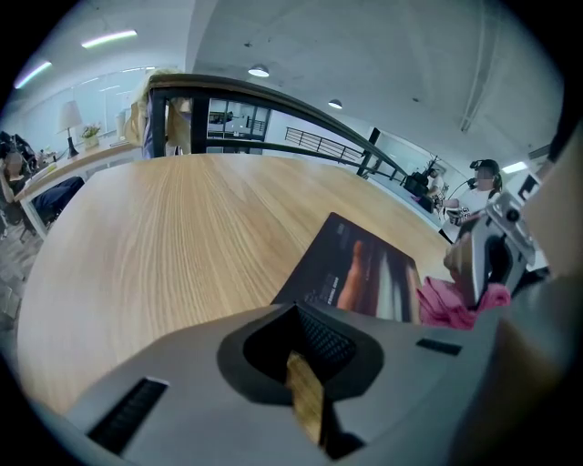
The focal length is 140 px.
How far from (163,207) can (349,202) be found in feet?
1.28

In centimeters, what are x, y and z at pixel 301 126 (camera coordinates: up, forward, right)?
(505.5, 543.2, 48.2)

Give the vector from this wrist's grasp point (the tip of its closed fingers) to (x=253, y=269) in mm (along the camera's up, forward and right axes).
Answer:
(18, 21, -45)

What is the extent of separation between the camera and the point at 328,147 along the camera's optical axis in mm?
5408

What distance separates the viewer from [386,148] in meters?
4.03

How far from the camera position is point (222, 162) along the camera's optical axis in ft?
1.08

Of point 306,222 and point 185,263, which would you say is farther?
point 306,222

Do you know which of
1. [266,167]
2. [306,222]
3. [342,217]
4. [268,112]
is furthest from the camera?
[268,112]

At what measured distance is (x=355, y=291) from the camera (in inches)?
5.56

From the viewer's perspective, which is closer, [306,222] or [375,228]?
[306,222]

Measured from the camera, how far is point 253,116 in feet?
15.15

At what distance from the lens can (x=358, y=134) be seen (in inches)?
33.07

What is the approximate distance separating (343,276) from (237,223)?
14.9 centimetres

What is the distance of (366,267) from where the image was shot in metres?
0.17

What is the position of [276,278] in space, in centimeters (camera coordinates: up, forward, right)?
(-4.4, 13.1, -1.4)

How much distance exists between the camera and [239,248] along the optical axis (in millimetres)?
144

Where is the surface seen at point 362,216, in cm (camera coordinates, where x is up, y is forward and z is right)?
(4.2, 30.0, 16.8)

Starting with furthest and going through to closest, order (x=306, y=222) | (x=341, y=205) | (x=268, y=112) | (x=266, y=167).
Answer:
(x=268, y=112) → (x=266, y=167) → (x=341, y=205) → (x=306, y=222)

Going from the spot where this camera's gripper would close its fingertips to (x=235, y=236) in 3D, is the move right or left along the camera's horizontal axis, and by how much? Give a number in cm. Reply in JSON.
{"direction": "left", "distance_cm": 7.3}

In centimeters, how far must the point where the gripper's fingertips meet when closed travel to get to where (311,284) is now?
2.9

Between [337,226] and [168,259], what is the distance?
9.47 inches

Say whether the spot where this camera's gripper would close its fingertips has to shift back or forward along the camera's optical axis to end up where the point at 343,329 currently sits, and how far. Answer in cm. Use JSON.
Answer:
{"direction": "back", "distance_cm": 4.8}

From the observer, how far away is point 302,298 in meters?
0.12

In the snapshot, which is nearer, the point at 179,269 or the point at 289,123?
the point at 179,269

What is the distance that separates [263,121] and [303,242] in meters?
7.00

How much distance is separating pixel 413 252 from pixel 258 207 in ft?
1.13
